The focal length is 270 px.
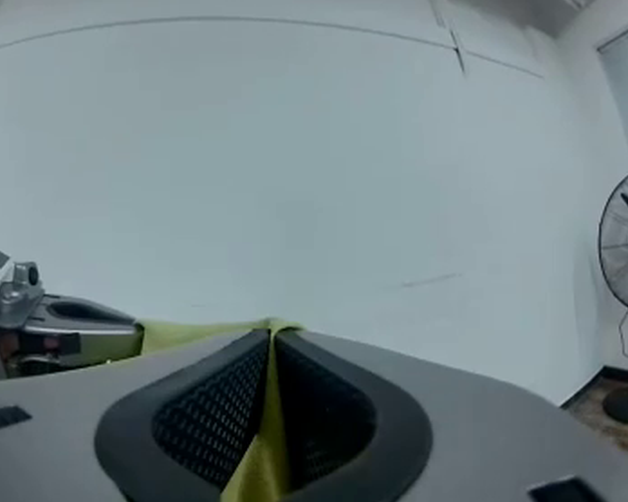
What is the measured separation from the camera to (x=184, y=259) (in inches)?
30.40

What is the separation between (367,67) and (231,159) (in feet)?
2.145

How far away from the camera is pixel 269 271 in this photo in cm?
84.1

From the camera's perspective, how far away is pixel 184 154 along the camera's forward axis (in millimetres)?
753

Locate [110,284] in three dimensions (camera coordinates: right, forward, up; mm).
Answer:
(-608, 713, -127)

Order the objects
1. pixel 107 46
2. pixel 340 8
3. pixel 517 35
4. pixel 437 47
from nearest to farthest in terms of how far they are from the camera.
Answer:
pixel 107 46 → pixel 340 8 → pixel 437 47 → pixel 517 35

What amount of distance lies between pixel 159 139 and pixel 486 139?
133.0 centimetres

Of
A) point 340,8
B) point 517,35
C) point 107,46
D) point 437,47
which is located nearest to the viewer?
point 107,46

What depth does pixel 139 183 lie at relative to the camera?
721 millimetres

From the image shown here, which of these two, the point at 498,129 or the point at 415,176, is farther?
the point at 498,129

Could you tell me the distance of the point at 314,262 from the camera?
87.7cm

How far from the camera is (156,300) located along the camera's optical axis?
29.65 inches

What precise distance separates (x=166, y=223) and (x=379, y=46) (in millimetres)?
1078

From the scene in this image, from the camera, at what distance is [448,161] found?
1008mm

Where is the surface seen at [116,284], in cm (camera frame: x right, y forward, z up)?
(-59.0, 71.8, -12.6)

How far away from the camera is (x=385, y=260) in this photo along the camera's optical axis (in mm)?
941

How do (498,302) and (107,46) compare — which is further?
(498,302)

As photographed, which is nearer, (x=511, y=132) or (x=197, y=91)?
(x=197, y=91)

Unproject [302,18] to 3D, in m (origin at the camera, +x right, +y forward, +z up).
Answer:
(-0.027, 0.835, 0.909)

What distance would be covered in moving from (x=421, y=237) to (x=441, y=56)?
85.2cm

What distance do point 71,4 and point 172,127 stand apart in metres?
0.824

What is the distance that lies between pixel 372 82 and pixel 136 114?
0.878m

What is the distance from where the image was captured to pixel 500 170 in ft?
3.568
